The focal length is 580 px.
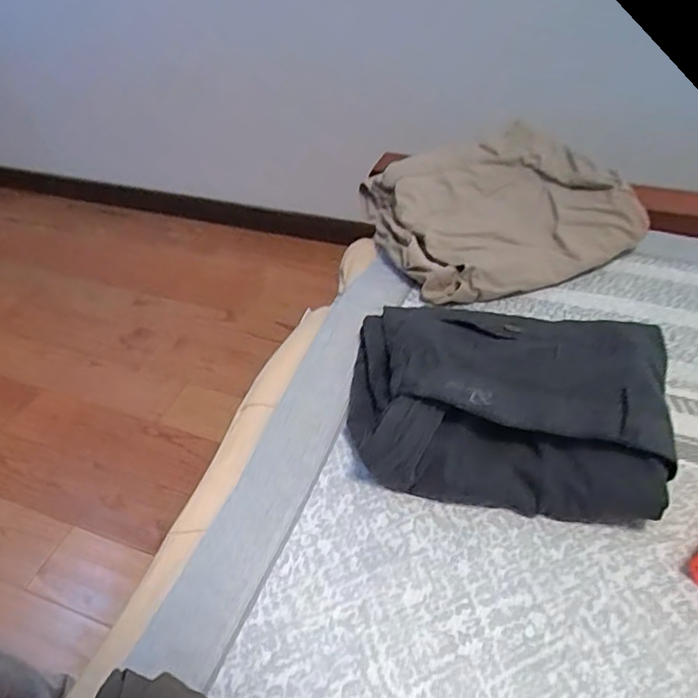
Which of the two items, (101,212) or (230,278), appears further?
(101,212)

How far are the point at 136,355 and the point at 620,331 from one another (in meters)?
1.198

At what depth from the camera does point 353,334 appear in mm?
555

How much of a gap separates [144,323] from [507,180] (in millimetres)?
1089

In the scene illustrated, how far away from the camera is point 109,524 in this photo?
1068mm

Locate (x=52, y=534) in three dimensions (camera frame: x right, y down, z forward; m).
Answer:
(-0.543, 0.339, 1.062)

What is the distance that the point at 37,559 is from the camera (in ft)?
3.373

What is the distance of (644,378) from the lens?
1.452 ft

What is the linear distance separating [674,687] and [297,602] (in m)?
0.236

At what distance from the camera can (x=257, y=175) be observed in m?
1.550

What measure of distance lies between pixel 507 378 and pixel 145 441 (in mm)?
954

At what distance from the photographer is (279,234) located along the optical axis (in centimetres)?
170.2

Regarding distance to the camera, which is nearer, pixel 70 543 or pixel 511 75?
pixel 511 75

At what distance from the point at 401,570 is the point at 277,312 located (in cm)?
108.7

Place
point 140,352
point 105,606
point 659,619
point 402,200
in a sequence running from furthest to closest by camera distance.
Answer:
point 140,352
point 105,606
point 402,200
point 659,619

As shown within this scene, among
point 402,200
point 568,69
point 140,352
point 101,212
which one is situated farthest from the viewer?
point 101,212

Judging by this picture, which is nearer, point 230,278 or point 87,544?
point 87,544

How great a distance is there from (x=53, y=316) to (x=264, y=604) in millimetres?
1393

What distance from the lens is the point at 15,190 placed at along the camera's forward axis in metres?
2.158

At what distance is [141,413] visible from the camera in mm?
1264

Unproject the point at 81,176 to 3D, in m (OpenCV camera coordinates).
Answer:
(-0.894, -0.574, 1.933)

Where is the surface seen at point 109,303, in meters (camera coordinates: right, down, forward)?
(-0.648, -0.123, 1.569)

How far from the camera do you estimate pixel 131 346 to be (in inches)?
57.02
